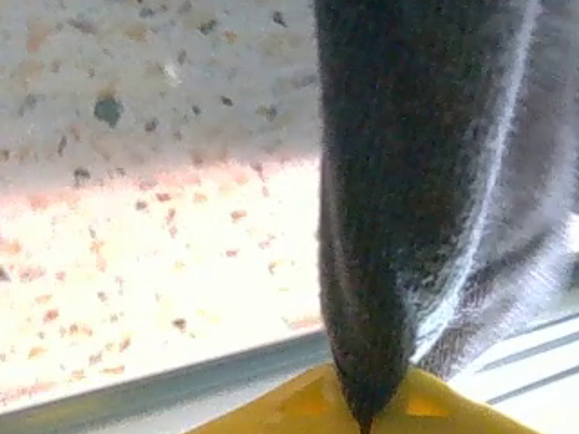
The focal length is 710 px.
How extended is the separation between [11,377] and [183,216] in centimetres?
4.3

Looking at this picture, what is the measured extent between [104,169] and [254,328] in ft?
0.197

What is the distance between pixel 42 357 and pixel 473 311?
0.075m

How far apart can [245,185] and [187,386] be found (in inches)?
2.33

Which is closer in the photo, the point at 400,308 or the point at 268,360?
the point at 400,308

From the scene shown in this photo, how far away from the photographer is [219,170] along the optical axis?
0.112 meters

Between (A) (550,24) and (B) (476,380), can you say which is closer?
(A) (550,24)

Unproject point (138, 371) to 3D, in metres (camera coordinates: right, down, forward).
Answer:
(-0.029, 0.030, 0.144)

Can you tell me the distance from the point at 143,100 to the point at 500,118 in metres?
0.047

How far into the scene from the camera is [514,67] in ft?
0.266

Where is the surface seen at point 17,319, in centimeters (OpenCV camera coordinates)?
(-4.3, 1.6, 11.8)

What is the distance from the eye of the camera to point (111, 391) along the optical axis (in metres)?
0.146

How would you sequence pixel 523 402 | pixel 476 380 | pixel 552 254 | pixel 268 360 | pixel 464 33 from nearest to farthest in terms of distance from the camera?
pixel 464 33 → pixel 552 254 → pixel 268 360 → pixel 476 380 → pixel 523 402

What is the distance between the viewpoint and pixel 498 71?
0.079 m

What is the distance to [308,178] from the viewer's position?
0.122 meters

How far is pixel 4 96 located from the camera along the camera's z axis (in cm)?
8.7

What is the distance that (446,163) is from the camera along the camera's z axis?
0.274ft

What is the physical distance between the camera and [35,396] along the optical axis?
0.137 metres

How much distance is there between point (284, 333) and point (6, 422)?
56 millimetres

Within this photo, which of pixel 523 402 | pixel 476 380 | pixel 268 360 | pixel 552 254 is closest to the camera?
pixel 552 254

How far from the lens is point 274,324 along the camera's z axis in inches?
6.03

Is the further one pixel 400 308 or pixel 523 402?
pixel 523 402

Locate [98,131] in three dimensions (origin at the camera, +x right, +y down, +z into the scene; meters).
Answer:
(-0.026, -0.012, 0.097)
